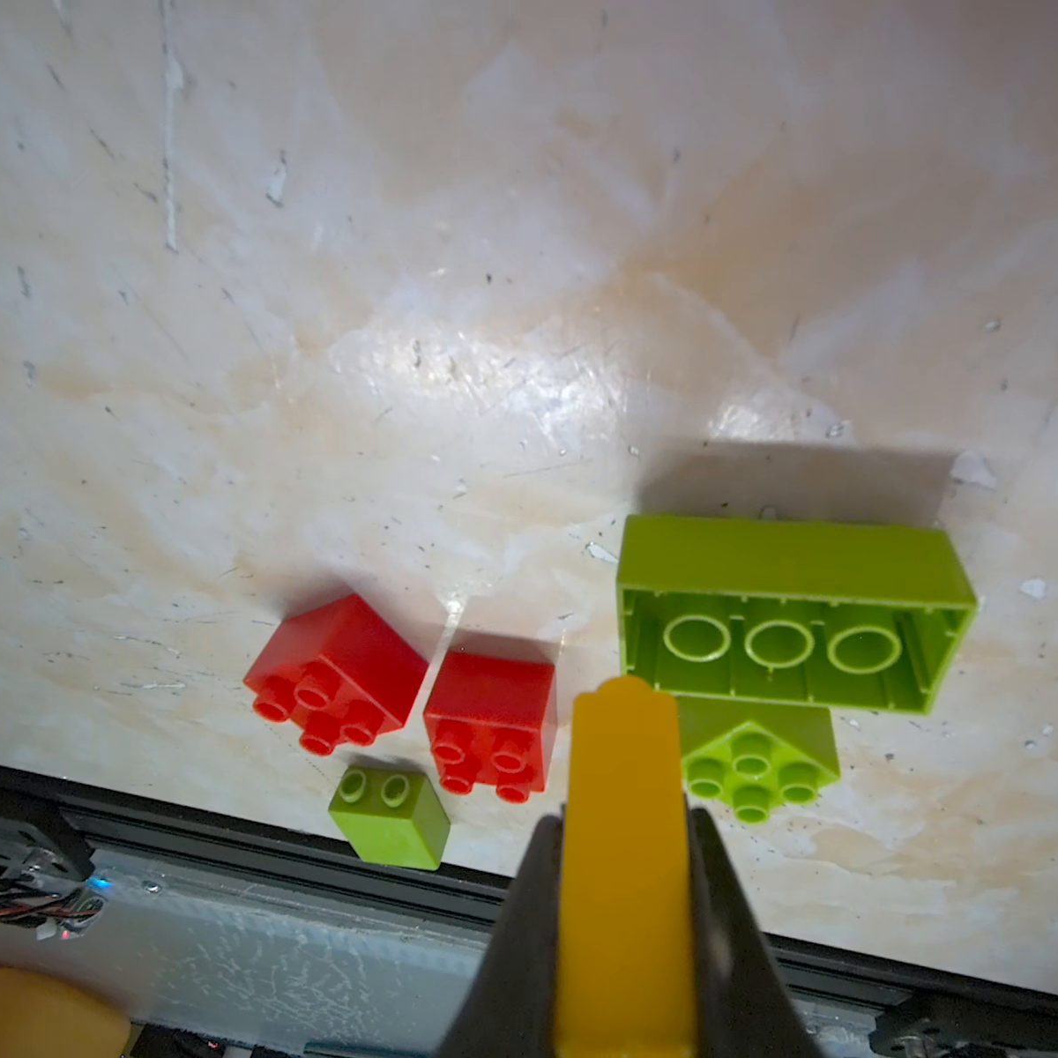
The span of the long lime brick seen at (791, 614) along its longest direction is 64mm.
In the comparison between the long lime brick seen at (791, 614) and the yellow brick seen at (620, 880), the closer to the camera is the yellow brick.
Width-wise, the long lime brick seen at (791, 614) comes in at 37mm.
